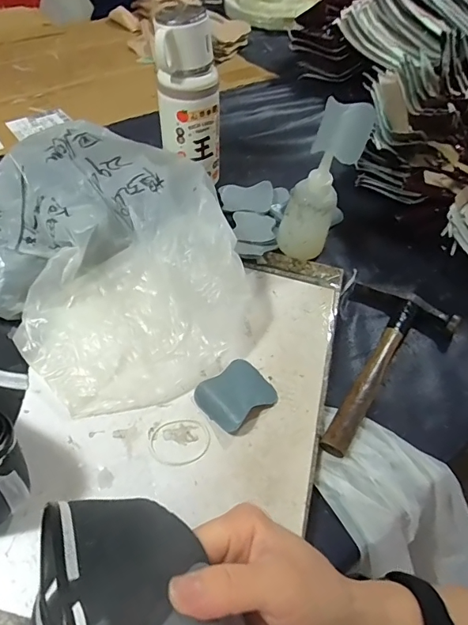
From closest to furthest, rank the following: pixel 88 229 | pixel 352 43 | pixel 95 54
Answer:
pixel 88 229 < pixel 352 43 < pixel 95 54

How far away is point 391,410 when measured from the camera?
18.06 inches

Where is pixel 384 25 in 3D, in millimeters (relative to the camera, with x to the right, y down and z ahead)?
(256, -488, 748)

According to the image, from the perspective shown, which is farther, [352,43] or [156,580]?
[352,43]

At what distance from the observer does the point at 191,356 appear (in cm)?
44.7

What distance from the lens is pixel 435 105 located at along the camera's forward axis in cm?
54.5

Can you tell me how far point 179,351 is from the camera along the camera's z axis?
450 millimetres

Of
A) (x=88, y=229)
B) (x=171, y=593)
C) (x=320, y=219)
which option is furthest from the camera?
(x=320, y=219)

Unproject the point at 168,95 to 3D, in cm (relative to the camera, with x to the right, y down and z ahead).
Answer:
(-8.2, -27.3, 55.3)

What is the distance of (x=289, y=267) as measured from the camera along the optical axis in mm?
562

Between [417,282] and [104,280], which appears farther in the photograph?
[417,282]

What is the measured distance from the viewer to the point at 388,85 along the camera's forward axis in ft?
1.976

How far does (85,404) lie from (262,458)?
17.1cm

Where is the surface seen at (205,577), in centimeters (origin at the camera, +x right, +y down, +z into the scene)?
(-1.4, 12.6, 20.9)

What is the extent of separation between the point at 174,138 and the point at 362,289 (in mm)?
320

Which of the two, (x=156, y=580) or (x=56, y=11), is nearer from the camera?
(x=156, y=580)

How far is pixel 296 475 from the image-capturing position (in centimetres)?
39.2

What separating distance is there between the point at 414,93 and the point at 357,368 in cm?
37.5

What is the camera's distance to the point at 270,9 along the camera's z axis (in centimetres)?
104.9

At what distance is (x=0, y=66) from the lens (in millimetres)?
854

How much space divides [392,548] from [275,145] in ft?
1.918

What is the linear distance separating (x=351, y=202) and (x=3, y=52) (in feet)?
2.558

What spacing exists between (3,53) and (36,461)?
0.880 meters
